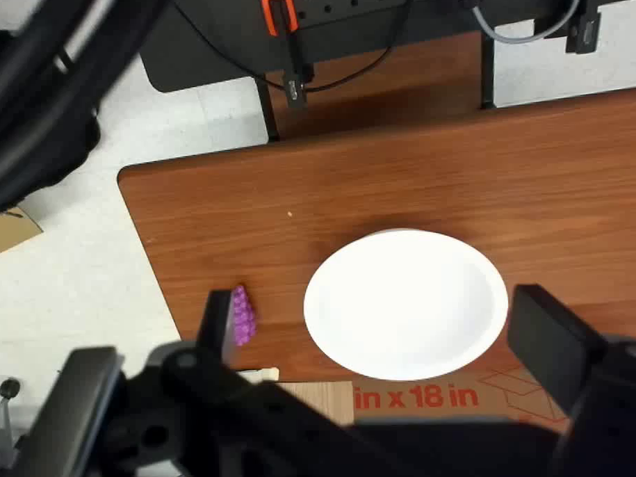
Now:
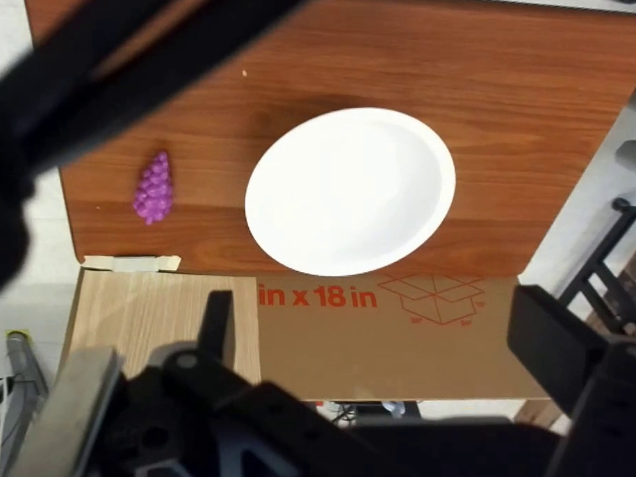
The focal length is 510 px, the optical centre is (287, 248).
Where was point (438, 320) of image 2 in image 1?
[548, 416]
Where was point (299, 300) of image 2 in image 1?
[395, 401]
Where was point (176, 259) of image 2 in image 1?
[275, 370]
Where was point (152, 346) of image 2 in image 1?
hidden
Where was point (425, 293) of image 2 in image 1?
[530, 386]
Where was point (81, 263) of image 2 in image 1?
hidden
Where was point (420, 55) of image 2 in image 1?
[442, 169]
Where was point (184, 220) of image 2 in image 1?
[274, 337]
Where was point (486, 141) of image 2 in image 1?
[544, 230]
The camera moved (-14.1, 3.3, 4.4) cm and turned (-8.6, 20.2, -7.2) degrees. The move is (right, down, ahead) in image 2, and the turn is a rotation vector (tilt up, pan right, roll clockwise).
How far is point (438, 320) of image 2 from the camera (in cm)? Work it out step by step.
In image 1: (548, 416)
Lens distortion: small
With the camera's turn undone = (548, 416) rotated by (8.6, -20.2, 7.2) degrees = (329, 339)
Shift in x = 329 - 438 = -109 px
Pixels from centre = 329 - 287 = 42 px
Depth = (focal length * move right - pixels from centre * move ahead) / shift = (510 * (-14.1) - 42 * 4.4) / (-109) = (-7191 - 184.8) / (-109) = -7375.8 / (-109) = 67.7 cm
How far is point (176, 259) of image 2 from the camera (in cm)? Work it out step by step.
In image 1: (275, 370)
Lens distortion: small
With the camera's turn undone = (275, 370) rotated by (8.6, -20.2, 7.2) degrees = (77, 283)
Shift in x = 77 - 176 = -99 px
Pixels from centre = 77 - 287 = -210 px
Depth = (focal length * move right - pixels from centre * move ahead) / shift = (510 * (-14.1) - (-210) * 4.4) / (-99) = (-7191 - (-924)) / (-99) = -6267 / (-99) = 63.3 cm
